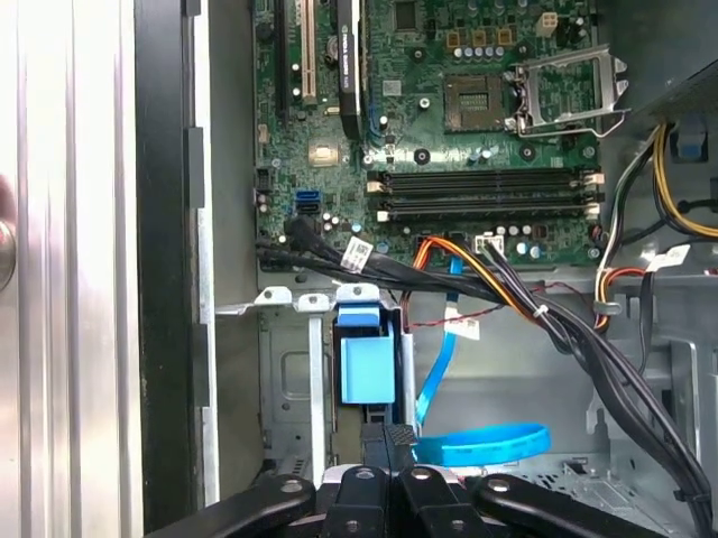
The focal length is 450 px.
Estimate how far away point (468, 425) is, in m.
0.331
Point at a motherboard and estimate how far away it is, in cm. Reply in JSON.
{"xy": [417, 118], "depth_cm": 31.9}
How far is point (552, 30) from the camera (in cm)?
31.0
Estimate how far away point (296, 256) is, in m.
0.269
